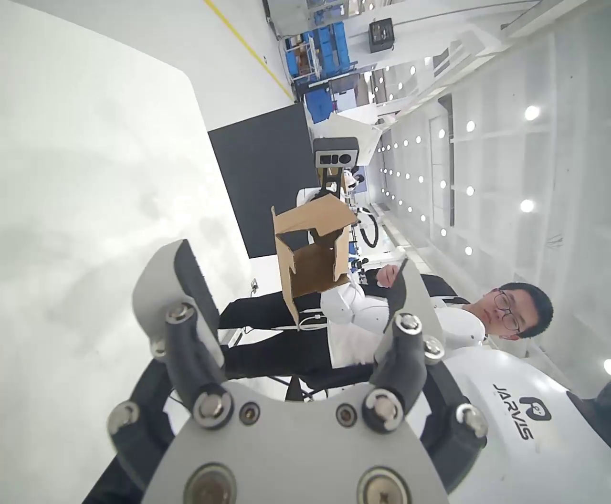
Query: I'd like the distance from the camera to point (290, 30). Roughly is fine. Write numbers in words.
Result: fifteen feet
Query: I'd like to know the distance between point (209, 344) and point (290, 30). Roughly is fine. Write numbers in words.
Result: twenty-two feet
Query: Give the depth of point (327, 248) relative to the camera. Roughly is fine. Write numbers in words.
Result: one foot
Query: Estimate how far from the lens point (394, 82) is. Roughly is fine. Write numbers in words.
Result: twenty-one feet
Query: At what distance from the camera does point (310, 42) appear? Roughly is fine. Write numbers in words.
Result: seventeen feet
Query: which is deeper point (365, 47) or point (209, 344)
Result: point (365, 47)
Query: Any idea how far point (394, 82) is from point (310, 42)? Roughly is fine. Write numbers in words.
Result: nine feet
